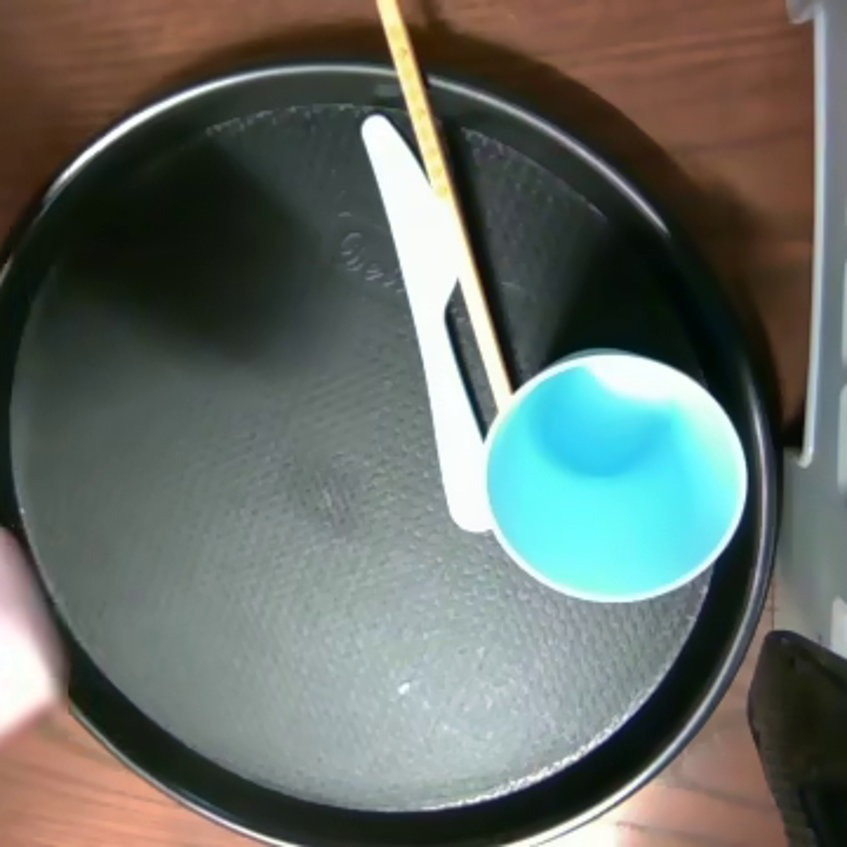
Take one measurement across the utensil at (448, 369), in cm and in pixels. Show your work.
Actual size ≈ 16.7 cm
Opposite edges: (393, 128), (485, 530)
Size in pixels = √((485 - 393)² + (530 - 128)²) = 412 px
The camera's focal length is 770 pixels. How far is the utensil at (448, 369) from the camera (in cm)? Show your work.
Depth = focal length × actual size / size in pixels = 770 × 16.7 / 412 = 31.2 cm
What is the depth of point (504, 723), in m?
0.347
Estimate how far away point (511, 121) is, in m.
0.275
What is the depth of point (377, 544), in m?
0.344
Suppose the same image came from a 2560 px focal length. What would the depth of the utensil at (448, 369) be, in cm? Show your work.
Depth = focal length × actual size / size in pixels = 2560 × 16.7 / 412 = 103.8 cm
